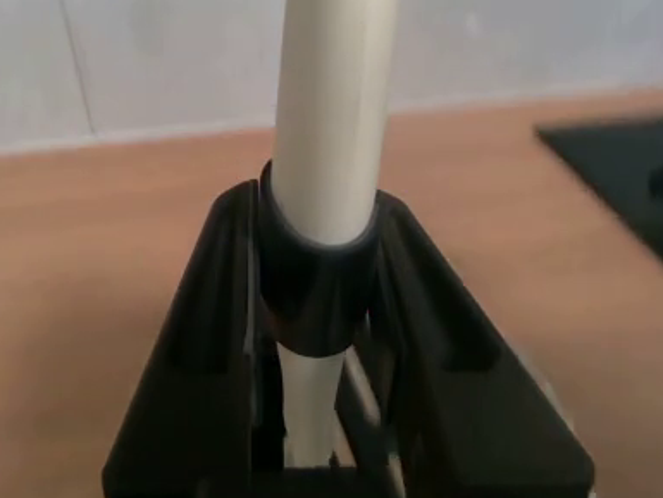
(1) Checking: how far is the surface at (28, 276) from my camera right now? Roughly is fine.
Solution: Looks like 17 inches.
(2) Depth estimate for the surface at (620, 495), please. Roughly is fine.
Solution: It's roughly 15 inches from the lens.
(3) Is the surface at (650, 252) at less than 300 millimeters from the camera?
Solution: no
